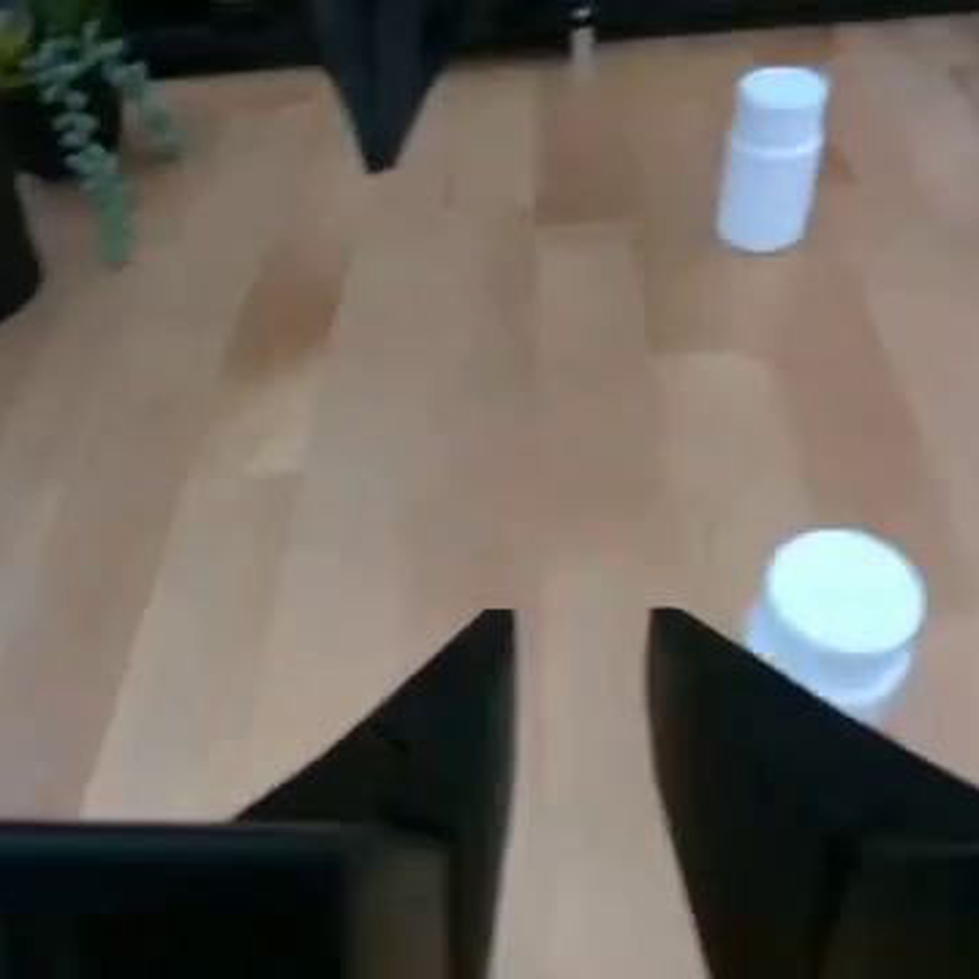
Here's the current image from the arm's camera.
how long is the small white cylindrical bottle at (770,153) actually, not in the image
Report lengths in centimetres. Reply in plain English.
Estimated 7.6 cm.
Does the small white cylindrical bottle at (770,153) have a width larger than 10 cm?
nope
